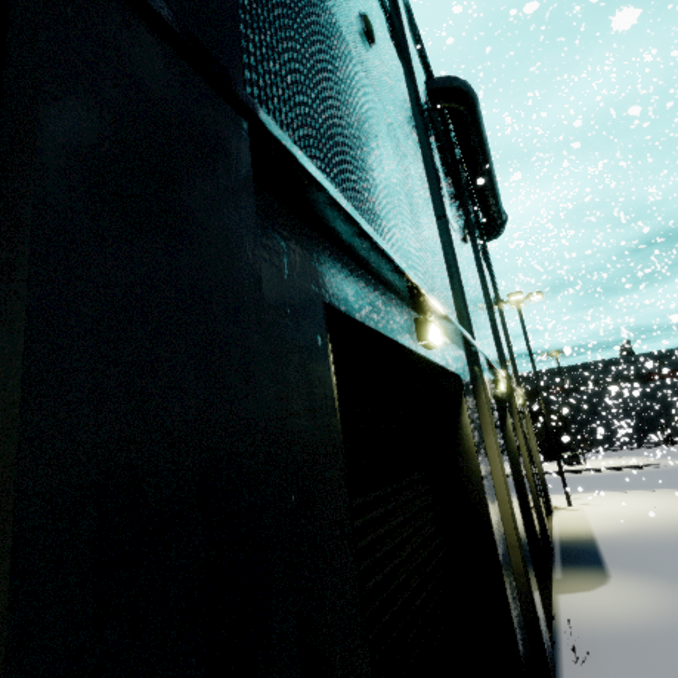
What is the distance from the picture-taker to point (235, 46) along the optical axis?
1902mm

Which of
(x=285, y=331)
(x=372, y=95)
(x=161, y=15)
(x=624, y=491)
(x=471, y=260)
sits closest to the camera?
(x=161, y=15)

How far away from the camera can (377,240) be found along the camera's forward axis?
10.7ft

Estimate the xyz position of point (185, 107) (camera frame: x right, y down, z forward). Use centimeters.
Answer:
(-50, -76, 145)

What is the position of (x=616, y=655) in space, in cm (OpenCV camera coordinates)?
(427, 489, 826)

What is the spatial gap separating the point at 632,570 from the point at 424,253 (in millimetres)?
10583

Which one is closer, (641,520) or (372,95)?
(372,95)

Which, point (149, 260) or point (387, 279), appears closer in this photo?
point (149, 260)

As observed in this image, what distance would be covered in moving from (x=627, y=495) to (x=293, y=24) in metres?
27.0

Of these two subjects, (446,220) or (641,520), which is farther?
(641,520)

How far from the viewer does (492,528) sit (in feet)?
22.6

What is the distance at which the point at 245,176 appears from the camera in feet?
5.75

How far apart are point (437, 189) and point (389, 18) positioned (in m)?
4.32

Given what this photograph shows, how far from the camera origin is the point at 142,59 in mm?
1290

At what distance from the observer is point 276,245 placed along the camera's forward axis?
2.38 m

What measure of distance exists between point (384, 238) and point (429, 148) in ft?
17.7

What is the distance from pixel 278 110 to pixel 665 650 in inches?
390

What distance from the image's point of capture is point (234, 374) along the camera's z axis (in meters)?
1.42

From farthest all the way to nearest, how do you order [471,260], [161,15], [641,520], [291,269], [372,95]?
[641,520], [471,260], [372,95], [291,269], [161,15]

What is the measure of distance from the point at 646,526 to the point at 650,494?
813 centimetres

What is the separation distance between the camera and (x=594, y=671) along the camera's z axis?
7.79m

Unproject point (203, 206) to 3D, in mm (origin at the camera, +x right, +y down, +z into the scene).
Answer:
(-435, -427, 1441)

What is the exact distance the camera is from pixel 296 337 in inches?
93.3
